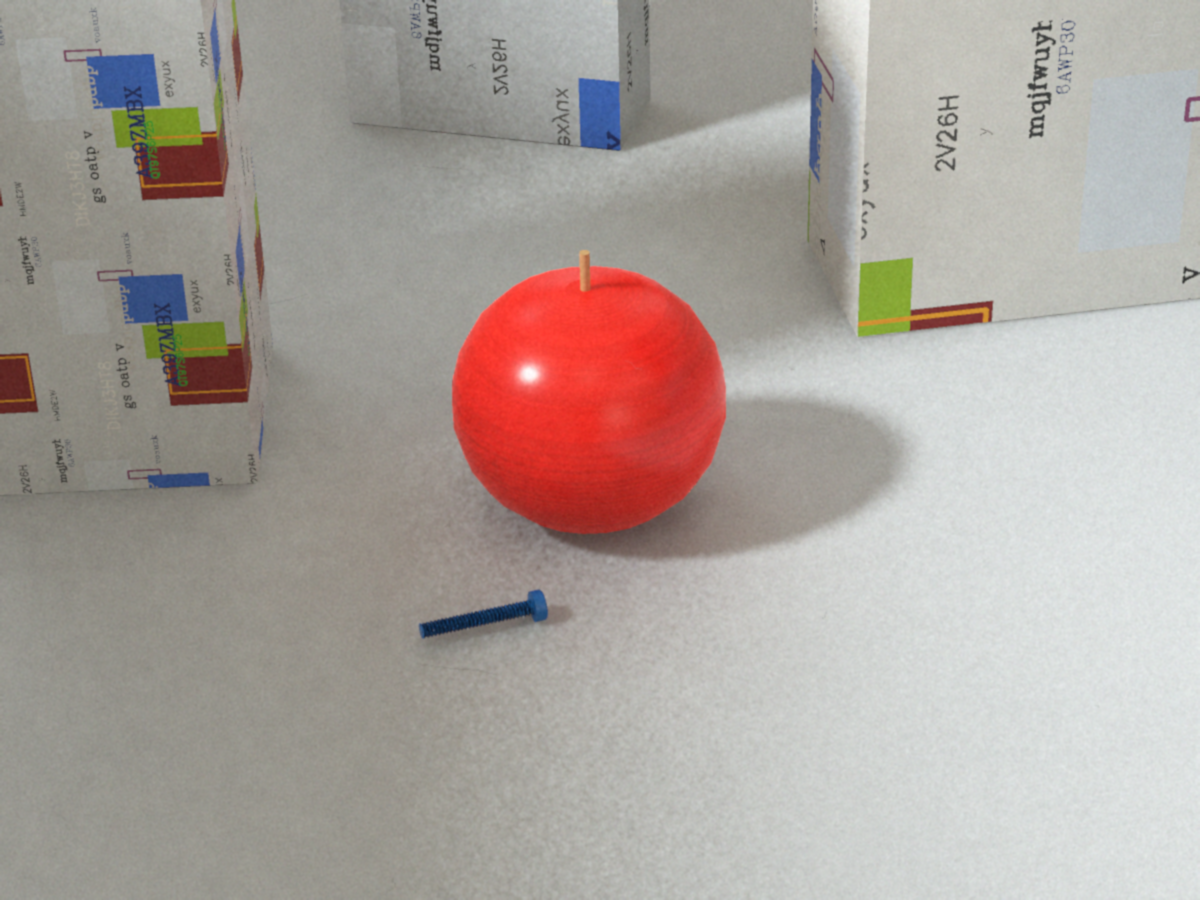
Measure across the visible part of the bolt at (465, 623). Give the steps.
Physical size ≈ 3.1 cm
Edges: (420, 635), (546, 603)
Apparent size = √((546 − 420)² + (635 − 603)²) = 130 px
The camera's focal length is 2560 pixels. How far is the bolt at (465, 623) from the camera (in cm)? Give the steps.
Distance = focal length × physical size ÷ apparent size = 2560 × 3.1 ÷ 130 = 61.0 cm
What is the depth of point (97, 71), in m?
0.600
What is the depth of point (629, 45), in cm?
81.4
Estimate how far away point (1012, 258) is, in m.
0.715
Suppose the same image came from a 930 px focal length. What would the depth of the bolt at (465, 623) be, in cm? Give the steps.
Distance = focal length × physical size ÷ apparent size = 930 × 3.1 ÷ 130 = 22.2 cm
